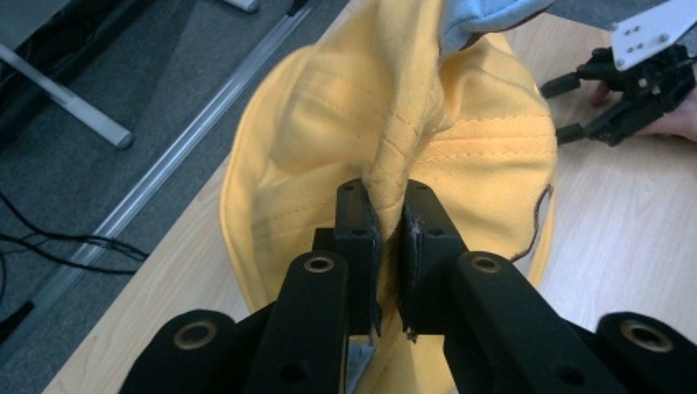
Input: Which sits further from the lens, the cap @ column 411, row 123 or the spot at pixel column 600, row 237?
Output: The spot at pixel column 600, row 237 is further away.
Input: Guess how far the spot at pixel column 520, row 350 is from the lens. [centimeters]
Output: Depth: 5.1 centimeters.
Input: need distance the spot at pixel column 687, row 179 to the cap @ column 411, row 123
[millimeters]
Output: About 478 millimeters apart.
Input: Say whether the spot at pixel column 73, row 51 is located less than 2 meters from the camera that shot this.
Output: Yes.
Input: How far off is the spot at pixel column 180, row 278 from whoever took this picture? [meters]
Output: It's roughly 0.435 meters from the lens.
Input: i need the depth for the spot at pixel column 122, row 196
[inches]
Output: 47.5 inches, roughly.
